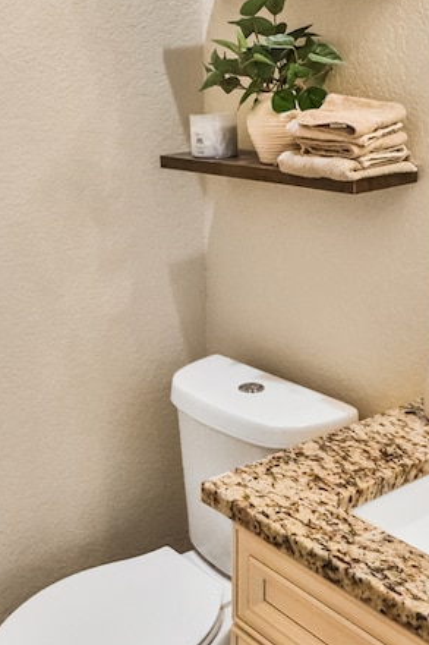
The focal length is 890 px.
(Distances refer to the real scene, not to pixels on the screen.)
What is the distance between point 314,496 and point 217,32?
44.5 inches

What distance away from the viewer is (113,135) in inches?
74.1

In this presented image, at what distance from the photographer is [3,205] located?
176cm

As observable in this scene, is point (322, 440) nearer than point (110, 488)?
Yes

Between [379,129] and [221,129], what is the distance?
0.44m

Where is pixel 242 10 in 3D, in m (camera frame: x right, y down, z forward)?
(0.05, -0.57, 1.64)

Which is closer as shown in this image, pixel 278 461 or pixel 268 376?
pixel 278 461

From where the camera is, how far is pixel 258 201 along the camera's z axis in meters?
1.91

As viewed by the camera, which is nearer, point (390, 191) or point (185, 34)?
point (390, 191)

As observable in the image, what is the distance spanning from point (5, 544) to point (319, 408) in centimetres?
76

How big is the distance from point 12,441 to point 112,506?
33 cm

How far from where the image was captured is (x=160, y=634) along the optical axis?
1619 mm

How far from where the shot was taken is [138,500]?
6.95ft

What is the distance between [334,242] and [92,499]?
0.82 m

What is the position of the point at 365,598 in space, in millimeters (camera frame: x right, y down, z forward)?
(180, 329, 1041)

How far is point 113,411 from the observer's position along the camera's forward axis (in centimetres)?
202

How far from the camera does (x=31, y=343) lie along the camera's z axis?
6.10ft

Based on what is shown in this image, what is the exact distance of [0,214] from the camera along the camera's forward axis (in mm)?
1764

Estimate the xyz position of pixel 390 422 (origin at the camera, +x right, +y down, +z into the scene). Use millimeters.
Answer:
(301, 172, 1497)

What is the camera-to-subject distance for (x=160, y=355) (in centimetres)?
208

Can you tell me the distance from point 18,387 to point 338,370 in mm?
666

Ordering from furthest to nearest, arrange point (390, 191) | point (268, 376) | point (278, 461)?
point (268, 376) > point (390, 191) > point (278, 461)

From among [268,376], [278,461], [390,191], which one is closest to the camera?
[278,461]
